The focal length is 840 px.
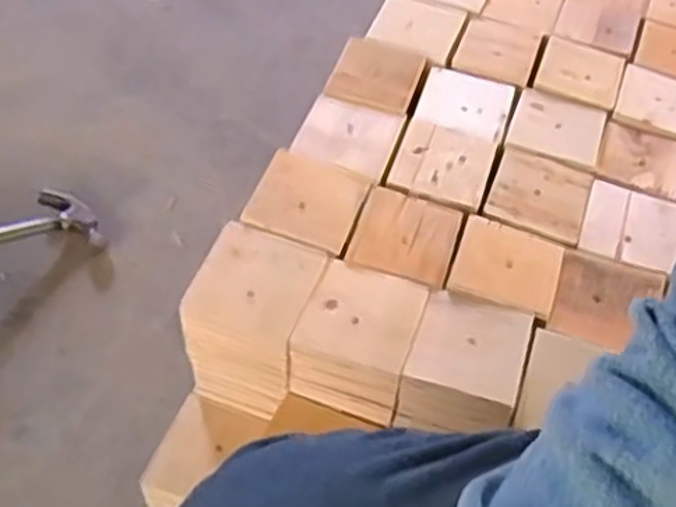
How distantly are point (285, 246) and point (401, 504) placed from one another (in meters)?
0.429

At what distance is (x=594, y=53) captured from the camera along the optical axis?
907 millimetres

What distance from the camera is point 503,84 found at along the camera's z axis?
878 millimetres

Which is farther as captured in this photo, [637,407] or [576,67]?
[576,67]

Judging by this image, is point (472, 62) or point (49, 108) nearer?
point (472, 62)

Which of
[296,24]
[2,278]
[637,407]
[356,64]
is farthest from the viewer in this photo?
[296,24]

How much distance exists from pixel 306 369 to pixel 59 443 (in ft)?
1.031

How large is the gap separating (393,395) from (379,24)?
1.449ft

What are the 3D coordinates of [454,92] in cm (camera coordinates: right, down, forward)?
(12.3, -16.9, 87.1)

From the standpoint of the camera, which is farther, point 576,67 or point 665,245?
point 576,67

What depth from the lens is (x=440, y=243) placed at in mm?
752

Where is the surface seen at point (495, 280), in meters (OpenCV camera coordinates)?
(0.135, 0.023, 0.712)

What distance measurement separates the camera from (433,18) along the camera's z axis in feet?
3.087

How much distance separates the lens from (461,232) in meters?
0.759

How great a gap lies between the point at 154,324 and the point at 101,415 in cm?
11.3

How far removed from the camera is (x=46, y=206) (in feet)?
3.416

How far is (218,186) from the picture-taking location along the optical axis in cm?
108.9

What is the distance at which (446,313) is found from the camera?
70.0cm

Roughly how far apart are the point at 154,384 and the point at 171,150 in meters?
0.335

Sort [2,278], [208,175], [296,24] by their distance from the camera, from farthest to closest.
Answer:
[296,24] → [208,175] → [2,278]

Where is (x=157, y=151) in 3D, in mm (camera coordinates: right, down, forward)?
(-230, -132, 1107)

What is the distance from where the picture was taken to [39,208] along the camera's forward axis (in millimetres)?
1041

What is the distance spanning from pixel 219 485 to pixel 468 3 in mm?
736
